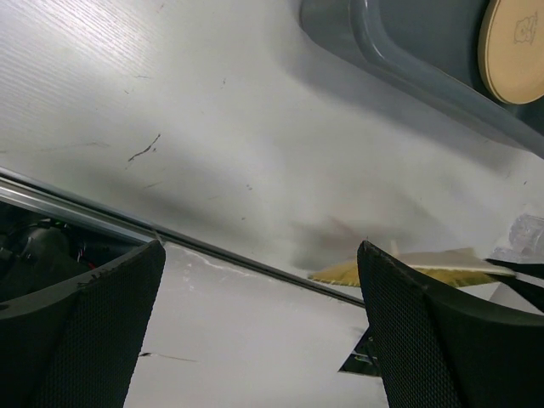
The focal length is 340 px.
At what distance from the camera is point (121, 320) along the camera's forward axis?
106 mm

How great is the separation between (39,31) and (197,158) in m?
0.166

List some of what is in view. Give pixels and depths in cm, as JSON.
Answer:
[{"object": "tray", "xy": [408, 71], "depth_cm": 25.4}]

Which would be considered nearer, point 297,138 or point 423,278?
point 423,278

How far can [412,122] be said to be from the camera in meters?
0.471

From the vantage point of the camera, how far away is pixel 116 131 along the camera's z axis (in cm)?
31.3

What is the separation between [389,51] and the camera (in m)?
0.240

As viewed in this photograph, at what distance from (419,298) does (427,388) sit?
2.1cm

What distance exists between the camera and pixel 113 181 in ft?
1.076

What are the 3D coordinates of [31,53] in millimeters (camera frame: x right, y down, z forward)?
(-194, -124, 266)

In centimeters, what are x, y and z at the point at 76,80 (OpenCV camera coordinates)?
(-16.9, -11.0, 28.6)

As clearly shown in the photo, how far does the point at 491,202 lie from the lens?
0.633 meters

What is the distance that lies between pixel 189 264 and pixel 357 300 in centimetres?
30.6

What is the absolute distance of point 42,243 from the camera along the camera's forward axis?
0.225 m

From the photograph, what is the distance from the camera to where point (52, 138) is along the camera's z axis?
29.3 cm

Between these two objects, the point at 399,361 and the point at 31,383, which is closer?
the point at 31,383

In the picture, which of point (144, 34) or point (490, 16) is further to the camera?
point (490, 16)

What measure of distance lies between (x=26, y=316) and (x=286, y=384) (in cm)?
56.4
